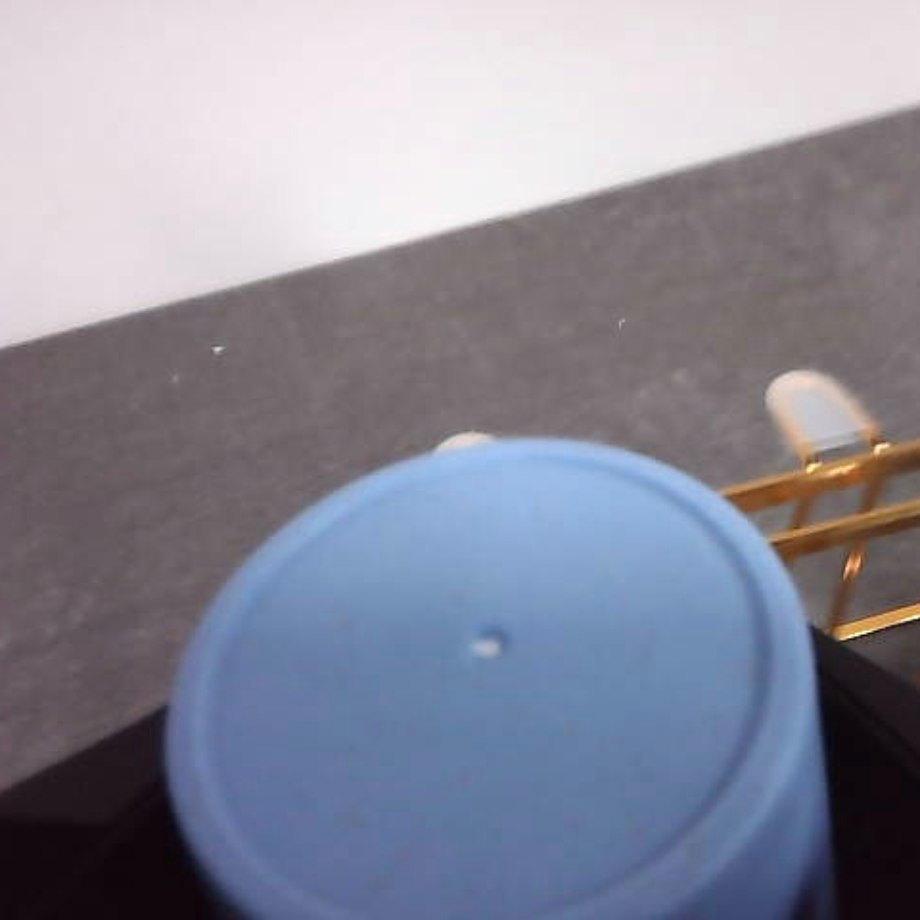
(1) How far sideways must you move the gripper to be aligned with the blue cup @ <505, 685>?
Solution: Something like 4 mm to the left.
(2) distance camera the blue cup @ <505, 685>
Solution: Estimated at 82 mm.
